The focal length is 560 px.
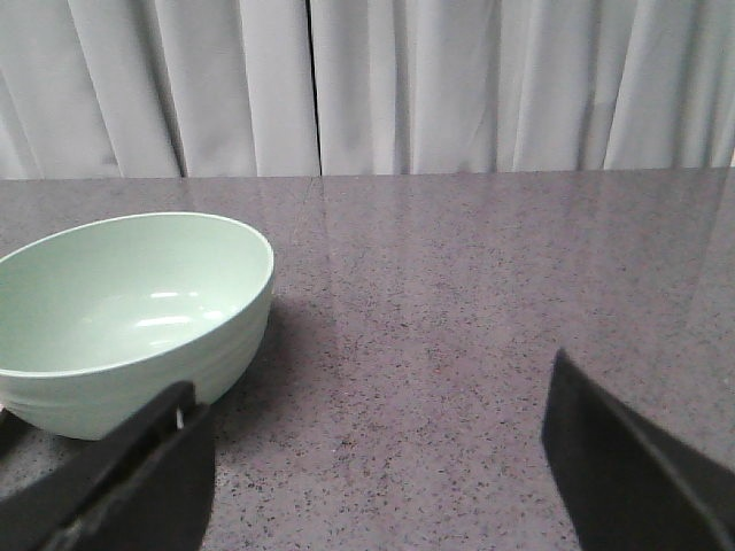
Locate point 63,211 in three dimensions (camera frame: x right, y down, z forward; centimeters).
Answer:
(-37.8, -6.4, 71.7)

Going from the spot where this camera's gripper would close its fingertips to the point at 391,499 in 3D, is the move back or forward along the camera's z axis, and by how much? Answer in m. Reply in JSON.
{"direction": "forward", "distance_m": 0.214}

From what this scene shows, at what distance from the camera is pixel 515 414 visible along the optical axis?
0.39 metres

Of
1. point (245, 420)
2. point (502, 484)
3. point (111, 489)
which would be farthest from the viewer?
point (245, 420)

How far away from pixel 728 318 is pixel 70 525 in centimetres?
52.8

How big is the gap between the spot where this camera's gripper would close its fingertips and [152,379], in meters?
0.23

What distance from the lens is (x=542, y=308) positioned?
19.53 inches

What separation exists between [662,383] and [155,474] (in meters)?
0.41

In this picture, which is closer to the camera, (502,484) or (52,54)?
(502,484)

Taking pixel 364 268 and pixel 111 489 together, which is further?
pixel 364 268

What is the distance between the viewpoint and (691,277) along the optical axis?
531mm

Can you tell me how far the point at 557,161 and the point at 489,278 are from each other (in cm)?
31.5

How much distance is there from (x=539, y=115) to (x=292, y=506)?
0.59 meters

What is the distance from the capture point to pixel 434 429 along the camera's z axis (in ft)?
1.24

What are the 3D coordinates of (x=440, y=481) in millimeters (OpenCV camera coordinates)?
(46, 131, 340)

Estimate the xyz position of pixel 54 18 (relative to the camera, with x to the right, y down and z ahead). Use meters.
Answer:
(-0.381, -0.300, 0.702)

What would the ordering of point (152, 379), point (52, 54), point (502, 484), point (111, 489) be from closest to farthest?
1. point (111, 489)
2. point (152, 379)
3. point (502, 484)
4. point (52, 54)

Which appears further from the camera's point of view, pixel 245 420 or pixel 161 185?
pixel 161 185

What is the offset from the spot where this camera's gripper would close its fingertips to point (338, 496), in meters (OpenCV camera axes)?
(-0.018, 0.106, 0.217)

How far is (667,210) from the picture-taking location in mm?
661

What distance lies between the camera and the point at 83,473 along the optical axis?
0.261ft

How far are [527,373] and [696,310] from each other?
0.18m

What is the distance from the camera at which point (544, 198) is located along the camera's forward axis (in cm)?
70.3

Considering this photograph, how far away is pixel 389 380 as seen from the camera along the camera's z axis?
0.42 metres

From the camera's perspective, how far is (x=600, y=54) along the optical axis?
0.71 m

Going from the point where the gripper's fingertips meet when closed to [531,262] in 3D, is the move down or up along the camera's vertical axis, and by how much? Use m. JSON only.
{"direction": "up", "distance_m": 0.032}

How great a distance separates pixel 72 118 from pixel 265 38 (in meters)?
0.29
